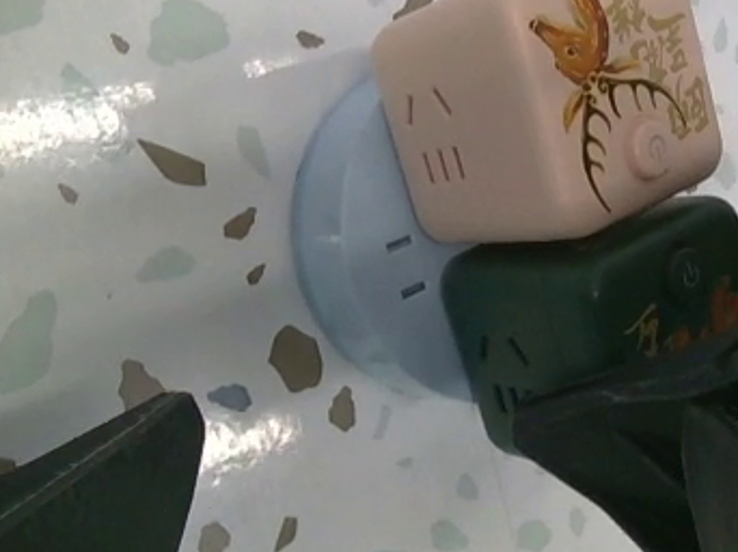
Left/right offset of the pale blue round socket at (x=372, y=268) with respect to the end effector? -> left by 2.0 cm
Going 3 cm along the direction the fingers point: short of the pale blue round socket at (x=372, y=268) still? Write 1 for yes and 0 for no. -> 1
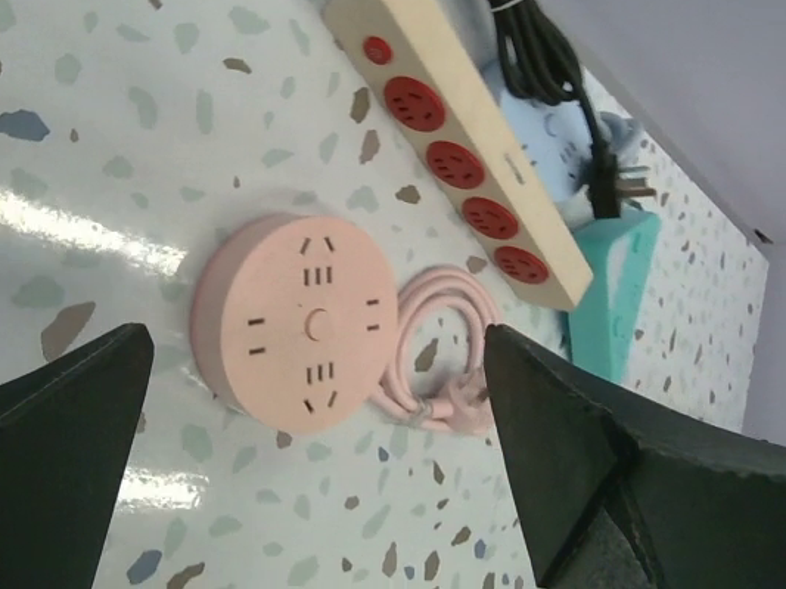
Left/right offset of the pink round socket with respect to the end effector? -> left by 1.5 cm
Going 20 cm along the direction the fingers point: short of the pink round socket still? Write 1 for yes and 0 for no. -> 0
